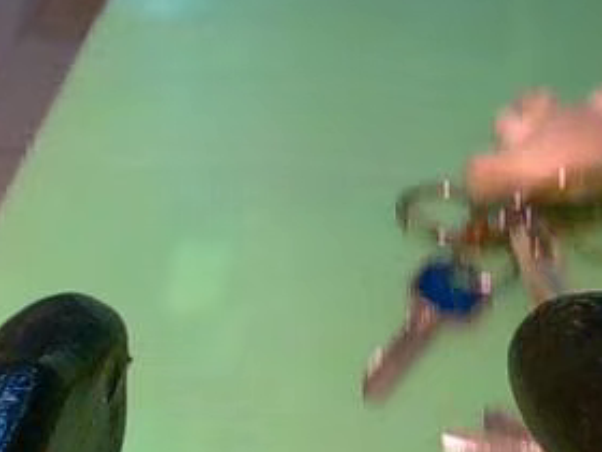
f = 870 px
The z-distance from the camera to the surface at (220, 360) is 210 mm.
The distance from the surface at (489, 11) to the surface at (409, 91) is 46 mm.
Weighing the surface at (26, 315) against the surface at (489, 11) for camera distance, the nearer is the surface at (26, 315).
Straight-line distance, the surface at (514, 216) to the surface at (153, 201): 101 mm.
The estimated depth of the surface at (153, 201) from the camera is 253 mm.
